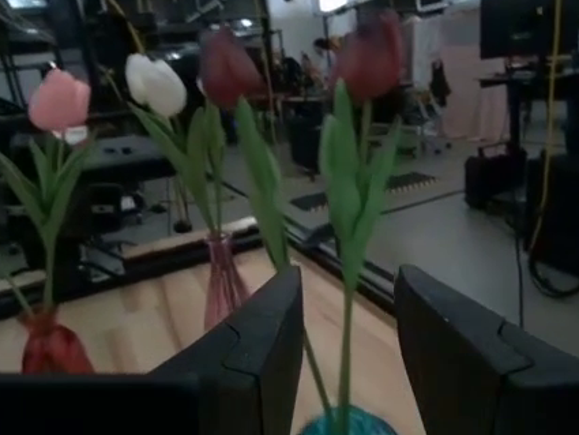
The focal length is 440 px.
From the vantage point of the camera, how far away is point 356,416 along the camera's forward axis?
0.894 ft

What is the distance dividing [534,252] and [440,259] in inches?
19.31

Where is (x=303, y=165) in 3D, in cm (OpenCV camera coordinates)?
(16.3, -59.5, 506.2)

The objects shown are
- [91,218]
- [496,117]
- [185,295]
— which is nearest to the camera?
[91,218]

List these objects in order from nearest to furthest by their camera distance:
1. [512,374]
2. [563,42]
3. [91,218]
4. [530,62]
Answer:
[512,374]
[91,218]
[563,42]
[530,62]

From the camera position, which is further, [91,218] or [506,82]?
[506,82]

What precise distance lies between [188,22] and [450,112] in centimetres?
329.9

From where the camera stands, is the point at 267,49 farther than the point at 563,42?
Yes

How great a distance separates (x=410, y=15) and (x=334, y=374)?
5527 mm

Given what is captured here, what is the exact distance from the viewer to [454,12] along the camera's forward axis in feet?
16.426

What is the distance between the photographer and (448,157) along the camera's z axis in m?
4.842

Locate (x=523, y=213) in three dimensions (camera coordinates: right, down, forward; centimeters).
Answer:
(126.8, -2.3, 232.4)

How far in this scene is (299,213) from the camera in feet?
11.801

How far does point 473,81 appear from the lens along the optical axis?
5.131 metres

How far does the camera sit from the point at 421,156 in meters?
5.030

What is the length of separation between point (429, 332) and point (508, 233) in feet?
9.710

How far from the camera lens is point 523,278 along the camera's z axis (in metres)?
2.172

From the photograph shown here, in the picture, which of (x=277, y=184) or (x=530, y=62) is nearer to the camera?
(x=277, y=184)

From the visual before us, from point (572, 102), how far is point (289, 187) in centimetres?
255.9

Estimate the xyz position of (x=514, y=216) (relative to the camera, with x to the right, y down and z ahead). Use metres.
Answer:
(1.473, -0.010, 2.818)

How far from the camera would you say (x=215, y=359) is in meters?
0.062

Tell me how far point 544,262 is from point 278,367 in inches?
99.56

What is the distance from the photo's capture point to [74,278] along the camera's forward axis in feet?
2.300
